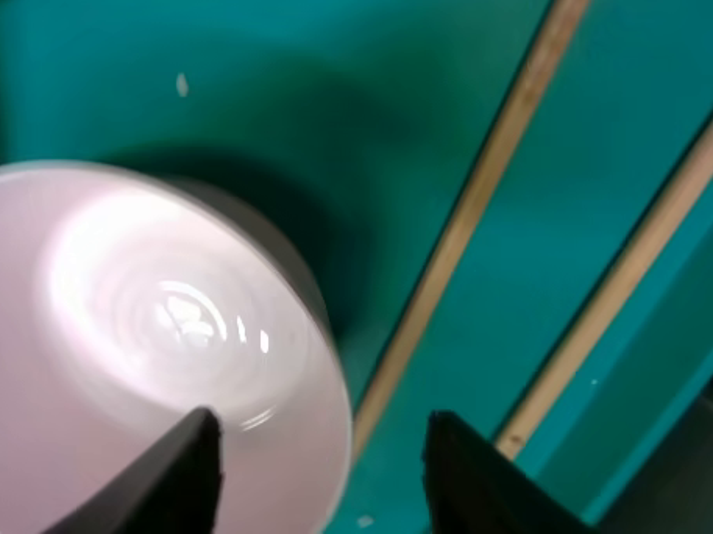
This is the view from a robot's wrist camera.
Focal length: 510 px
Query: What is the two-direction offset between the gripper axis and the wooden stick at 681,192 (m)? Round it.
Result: 0.10 m right, 0.03 m up
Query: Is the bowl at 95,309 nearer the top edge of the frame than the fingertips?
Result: yes
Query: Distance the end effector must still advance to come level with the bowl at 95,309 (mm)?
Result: 66 mm
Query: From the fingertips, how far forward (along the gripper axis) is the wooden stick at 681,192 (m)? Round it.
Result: 0.06 m
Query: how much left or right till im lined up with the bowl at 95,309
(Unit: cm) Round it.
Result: 7 cm left
